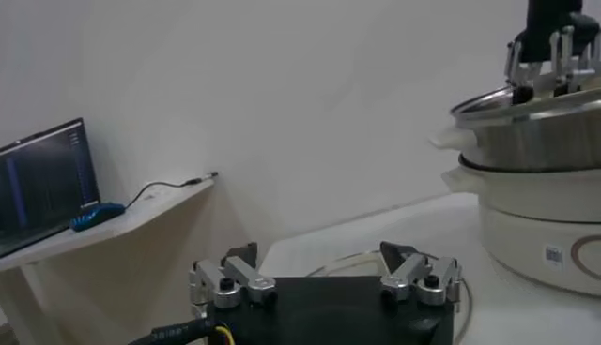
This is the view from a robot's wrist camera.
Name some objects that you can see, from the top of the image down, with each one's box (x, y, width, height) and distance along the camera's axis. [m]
1. white electric steamer pot: [430, 88, 171, 207], 0.313 m
2. black laptop: [0, 119, 100, 138], 0.807 m
3. blue computer mouse: [69, 202, 57, 30], 0.568 m

